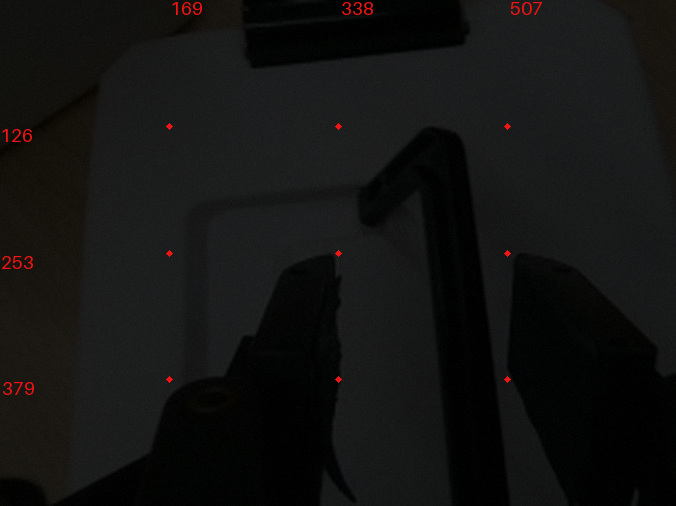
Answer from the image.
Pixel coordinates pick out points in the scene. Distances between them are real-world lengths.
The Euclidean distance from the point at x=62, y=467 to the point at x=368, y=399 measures 0.104 metres.
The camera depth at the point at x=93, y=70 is 0.214 metres.
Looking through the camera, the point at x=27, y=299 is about 0.205 metres away.
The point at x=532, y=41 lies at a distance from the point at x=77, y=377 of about 0.170 metres.
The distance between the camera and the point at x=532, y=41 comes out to 0.176 metres.
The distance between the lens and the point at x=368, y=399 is 0.162 metres.
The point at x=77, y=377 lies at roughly 0.168 metres from the camera.
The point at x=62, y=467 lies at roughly 0.188 metres from the camera.
